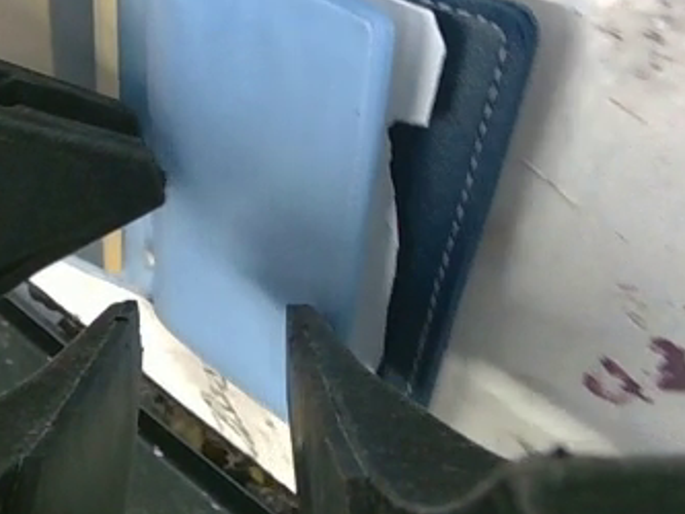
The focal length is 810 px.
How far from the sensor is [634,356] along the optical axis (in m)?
0.136

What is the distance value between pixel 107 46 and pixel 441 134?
74mm

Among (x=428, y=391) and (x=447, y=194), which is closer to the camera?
(x=447, y=194)

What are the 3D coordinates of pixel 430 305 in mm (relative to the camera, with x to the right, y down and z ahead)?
(16, 9, 149)

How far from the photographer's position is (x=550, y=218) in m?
0.133

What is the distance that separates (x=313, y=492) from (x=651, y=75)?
2.84 inches

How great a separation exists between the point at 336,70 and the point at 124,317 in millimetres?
54

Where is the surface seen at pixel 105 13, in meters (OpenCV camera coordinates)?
(-0.048, -0.049, 0.157)

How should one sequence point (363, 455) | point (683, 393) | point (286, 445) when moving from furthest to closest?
1. point (286, 445)
2. point (683, 393)
3. point (363, 455)

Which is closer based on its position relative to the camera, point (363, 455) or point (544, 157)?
point (363, 455)

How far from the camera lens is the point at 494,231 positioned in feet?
0.461

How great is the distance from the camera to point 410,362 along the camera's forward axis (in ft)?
0.522

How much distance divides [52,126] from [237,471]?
0.133m

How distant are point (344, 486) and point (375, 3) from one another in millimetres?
79

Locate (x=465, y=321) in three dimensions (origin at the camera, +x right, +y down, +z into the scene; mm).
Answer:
(22, 12, 153)

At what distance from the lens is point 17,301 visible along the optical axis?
0.279 meters

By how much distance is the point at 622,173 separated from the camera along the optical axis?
12.3 centimetres

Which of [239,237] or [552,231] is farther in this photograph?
[239,237]

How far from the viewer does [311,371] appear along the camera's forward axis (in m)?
0.110

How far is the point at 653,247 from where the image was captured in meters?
0.126

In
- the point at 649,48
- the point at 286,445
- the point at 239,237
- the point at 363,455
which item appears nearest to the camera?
the point at 363,455

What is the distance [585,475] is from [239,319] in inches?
5.52

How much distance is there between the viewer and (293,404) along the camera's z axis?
13.8cm
